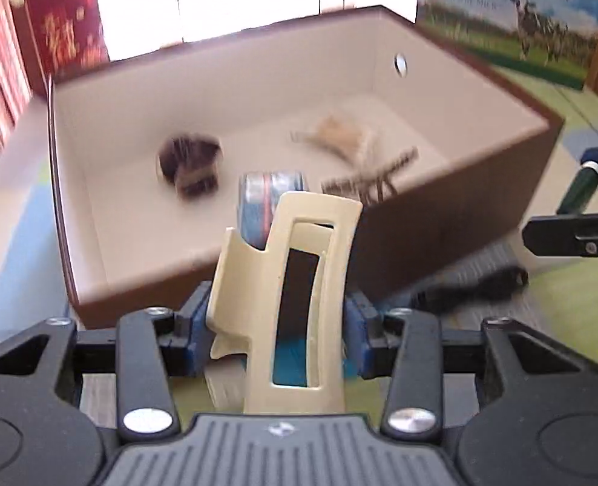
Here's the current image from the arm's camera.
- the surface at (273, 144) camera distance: 0.446 meters
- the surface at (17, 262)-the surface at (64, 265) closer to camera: the surface at (64, 265)
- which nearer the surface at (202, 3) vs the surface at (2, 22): the surface at (2, 22)
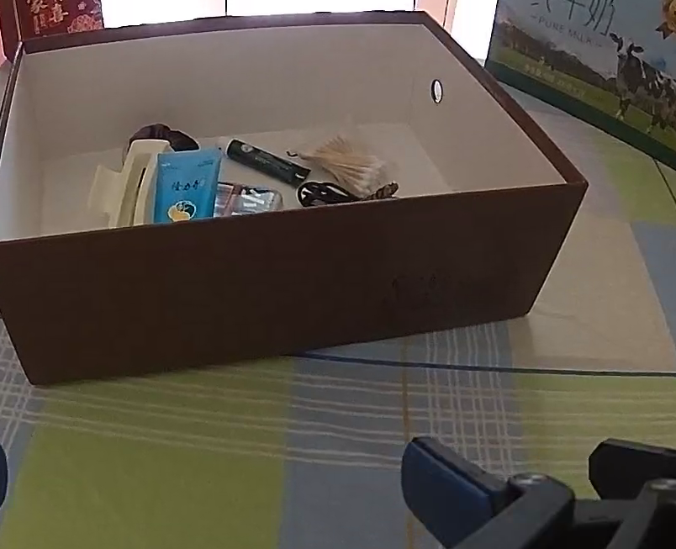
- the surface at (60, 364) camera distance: 0.335 meters
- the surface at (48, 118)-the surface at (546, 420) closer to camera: the surface at (546, 420)
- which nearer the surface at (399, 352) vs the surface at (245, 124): the surface at (399, 352)
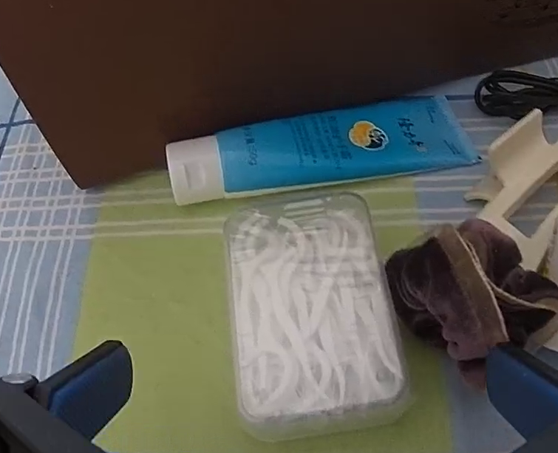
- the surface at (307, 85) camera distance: 0.240 meters
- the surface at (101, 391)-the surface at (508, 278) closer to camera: the surface at (101, 391)
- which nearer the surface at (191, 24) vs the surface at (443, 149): the surface at (191, 24)
